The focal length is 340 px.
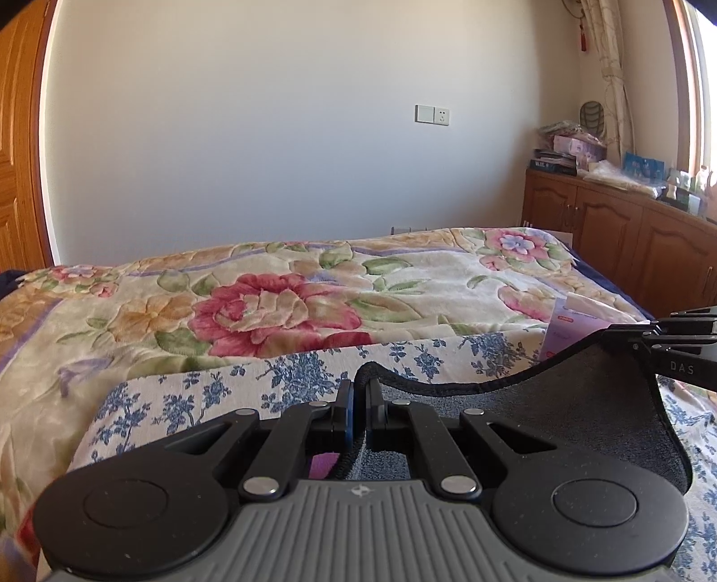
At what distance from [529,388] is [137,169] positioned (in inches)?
65.13

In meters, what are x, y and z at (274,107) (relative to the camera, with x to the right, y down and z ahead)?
(-0.368, -0.809, 1.272)

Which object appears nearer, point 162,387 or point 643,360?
point 643,360

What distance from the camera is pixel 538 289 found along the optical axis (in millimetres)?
619

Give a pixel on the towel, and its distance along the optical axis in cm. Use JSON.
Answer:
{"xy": [561, 399], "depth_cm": 19.7}

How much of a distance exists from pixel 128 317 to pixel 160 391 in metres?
0.257

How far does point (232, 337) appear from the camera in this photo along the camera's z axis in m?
0.445

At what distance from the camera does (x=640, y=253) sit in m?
0.965

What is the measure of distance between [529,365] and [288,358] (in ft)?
0.934

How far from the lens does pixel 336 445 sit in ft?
0.303

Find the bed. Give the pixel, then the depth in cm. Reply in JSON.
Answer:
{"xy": [277, 286], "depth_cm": 59.2}

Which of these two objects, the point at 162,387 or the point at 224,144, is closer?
the point at 162,387

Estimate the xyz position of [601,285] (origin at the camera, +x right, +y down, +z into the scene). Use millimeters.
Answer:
(589, -23, 654)

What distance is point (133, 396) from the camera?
288mm

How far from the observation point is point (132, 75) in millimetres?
1018

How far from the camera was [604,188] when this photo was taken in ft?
3.649

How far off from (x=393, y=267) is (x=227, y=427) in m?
0.621

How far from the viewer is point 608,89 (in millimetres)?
1096

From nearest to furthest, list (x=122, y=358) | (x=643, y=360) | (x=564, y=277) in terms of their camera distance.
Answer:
(x=643, y=360) → (x=122, y=358) → (x=564, y=277)
